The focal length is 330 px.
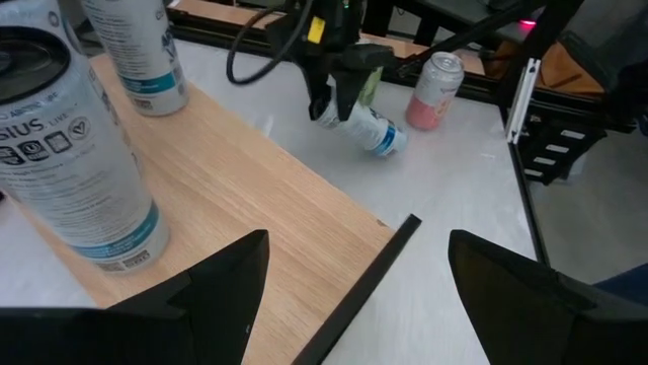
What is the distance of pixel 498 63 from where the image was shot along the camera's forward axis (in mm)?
735

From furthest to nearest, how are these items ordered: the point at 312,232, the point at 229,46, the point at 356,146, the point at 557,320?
the point at 229,46 → the point at 356,146 → the point at 312,232 → the point at 557,320

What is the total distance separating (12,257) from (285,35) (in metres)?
0.404

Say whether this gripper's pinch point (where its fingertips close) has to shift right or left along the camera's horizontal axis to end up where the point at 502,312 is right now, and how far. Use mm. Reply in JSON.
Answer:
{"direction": "right", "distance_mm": 32}

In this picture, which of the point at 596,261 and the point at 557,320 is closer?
the point at 557,320

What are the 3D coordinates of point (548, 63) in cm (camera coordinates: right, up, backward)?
(75.7, 41.8, -110.9)

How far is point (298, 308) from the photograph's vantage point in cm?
24.4

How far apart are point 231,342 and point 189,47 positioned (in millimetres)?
714

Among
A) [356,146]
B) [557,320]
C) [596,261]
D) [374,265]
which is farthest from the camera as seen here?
[596,261]

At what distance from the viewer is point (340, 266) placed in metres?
0.268

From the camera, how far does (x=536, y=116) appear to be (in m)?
0.690

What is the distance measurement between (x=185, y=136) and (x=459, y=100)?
551 mm

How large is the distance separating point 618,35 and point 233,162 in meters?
1.342

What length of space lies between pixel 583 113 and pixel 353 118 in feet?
1.782

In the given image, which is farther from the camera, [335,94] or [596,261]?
[596,261]

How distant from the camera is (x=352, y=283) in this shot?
0.261 metres

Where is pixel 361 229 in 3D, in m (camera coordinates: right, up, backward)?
(0.031, -0.039, -0.291)

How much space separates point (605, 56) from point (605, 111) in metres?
0.489

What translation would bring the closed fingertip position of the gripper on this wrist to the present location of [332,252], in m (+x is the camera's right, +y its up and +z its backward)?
(-0.005, -0.037, -0.165)

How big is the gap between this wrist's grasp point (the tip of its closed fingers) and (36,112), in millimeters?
133

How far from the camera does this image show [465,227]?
48.6cm

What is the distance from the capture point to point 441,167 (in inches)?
21.75

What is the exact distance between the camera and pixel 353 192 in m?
0.499

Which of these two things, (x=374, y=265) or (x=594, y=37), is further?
(x=594, y=37)

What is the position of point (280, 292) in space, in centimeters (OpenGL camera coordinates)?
(-3.5, -8.1, -25.0)

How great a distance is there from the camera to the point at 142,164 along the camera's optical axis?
301 mm

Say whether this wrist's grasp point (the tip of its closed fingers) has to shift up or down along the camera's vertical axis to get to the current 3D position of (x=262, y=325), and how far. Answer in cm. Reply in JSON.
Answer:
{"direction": "down", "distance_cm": 8.1}
